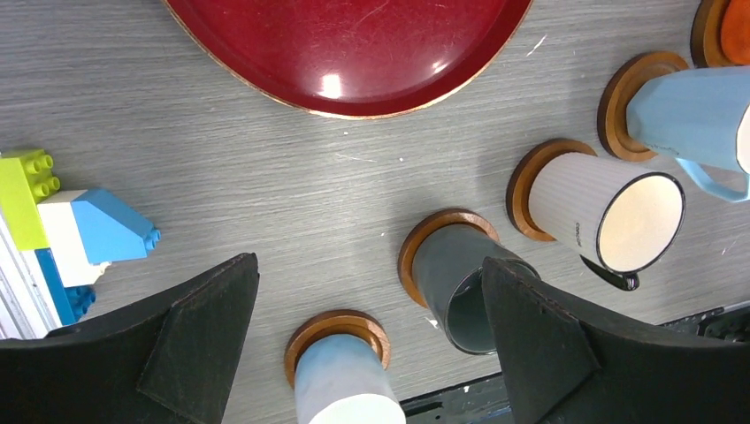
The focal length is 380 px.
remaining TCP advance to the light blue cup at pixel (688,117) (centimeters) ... 18
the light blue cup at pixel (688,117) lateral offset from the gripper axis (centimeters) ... 26 right
